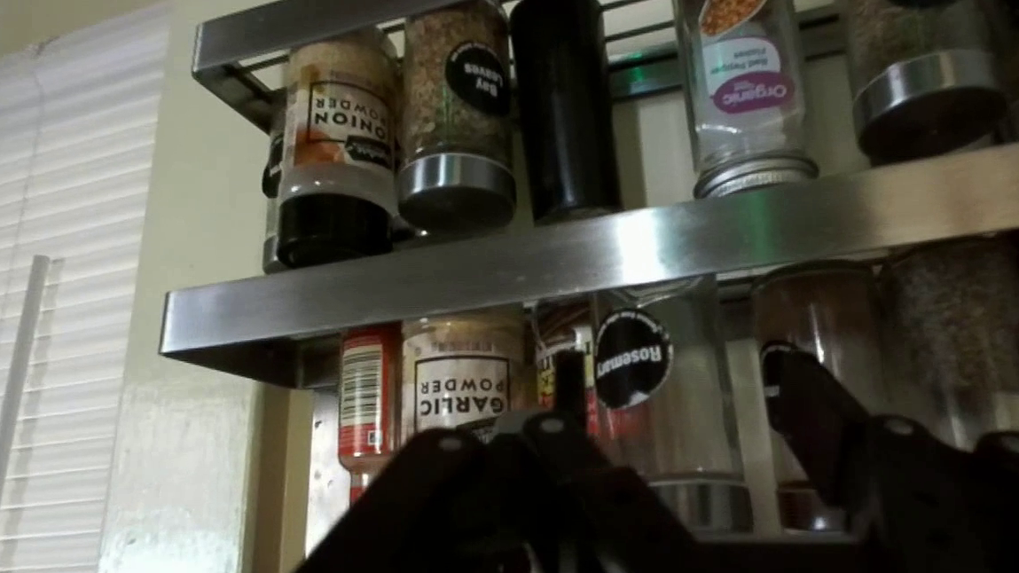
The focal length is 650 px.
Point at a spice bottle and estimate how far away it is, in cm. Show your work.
Pixel: (456, 176)
Endpoints: (403, 118), (508, 114)
Size in pixels = √((508 − 403)² + (118 − 114)²) = 105 px
Real size ≈ 4.0 cm
Depth = focal length × real size ÷ size in pixels = 650 × 4.0 ÷ 105 = 24.8 cm
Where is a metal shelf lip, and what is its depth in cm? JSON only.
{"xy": [247, 326], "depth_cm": 23.3}
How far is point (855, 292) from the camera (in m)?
0.223
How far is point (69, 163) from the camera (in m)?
0.537
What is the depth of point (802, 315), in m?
0.228
